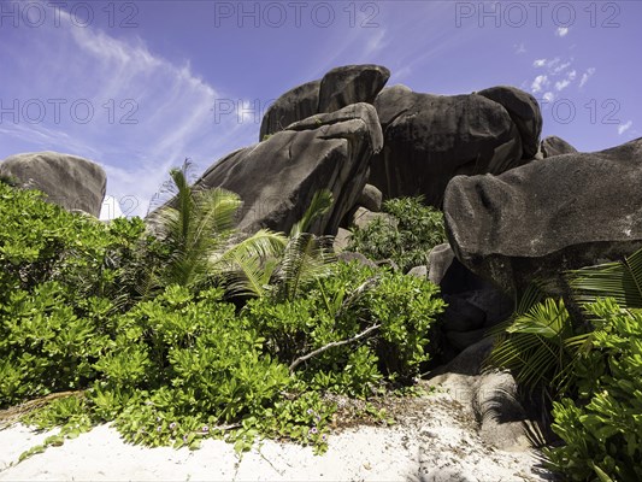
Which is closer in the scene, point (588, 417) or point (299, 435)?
point (588, 417)

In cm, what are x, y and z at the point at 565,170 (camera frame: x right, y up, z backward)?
(366, 106, -542)

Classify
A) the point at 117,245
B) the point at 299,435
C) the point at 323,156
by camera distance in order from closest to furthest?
the point at 299,435 < the point at 117,245 < the point at 323,156

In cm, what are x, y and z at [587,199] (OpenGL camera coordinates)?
(363, 57, -493)

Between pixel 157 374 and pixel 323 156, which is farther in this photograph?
pixel 323 156

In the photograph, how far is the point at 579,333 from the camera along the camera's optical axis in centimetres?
405

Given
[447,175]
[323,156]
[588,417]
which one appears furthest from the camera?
[447,175]

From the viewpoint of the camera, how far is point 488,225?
5.49 meters

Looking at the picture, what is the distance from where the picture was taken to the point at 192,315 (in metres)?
4.56

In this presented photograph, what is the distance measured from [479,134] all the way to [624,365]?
18806mm

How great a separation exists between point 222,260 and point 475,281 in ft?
17.6

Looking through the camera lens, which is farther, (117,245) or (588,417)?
(117,245)

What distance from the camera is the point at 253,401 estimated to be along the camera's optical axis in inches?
148

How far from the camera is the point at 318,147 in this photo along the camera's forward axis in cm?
1146

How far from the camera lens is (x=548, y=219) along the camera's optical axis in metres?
5.05

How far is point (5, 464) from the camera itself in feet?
10.3

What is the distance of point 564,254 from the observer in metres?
4.66

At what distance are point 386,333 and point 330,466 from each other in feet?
6.77

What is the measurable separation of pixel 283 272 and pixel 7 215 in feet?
12.0

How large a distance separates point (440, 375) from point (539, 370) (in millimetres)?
1975

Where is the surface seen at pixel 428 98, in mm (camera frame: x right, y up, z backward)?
(6098, 8109, -20785)

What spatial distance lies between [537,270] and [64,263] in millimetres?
6604

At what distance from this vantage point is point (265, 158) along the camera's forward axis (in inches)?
454
